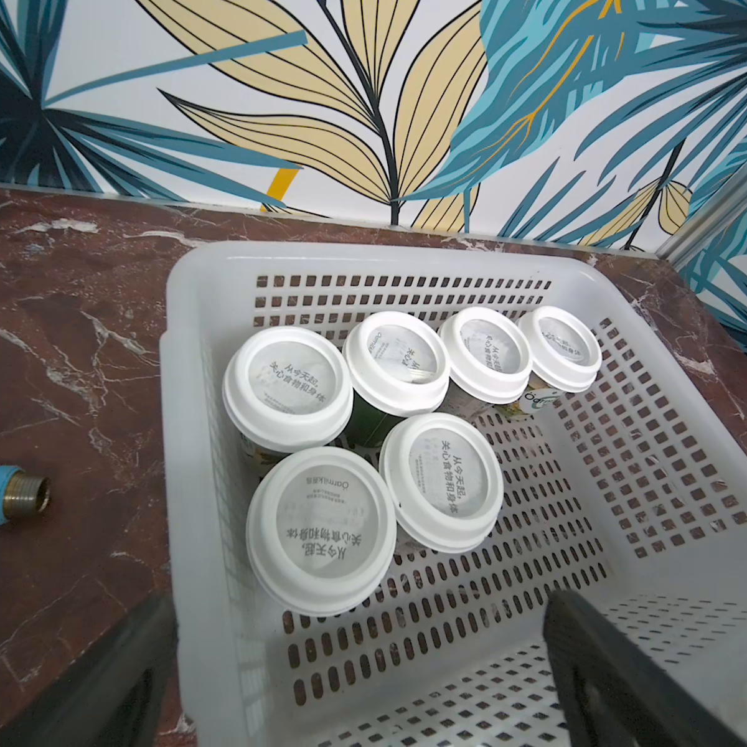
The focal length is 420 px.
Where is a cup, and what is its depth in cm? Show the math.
Position in the image: (320, 533)
Edge pixels: (246, 531), (396, 531)
Span in the image = 396 - 246 = 150 px
Physical span ~ 6.8 cm
Distance from the camera = focal length * physical span / span in the image = 420 * 6.8 / 150 = 19.0 cm
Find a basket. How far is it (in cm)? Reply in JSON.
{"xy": [644, 517], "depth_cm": 32.3}
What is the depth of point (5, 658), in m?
0.20
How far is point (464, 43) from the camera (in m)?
0.39
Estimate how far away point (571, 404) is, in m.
0.37
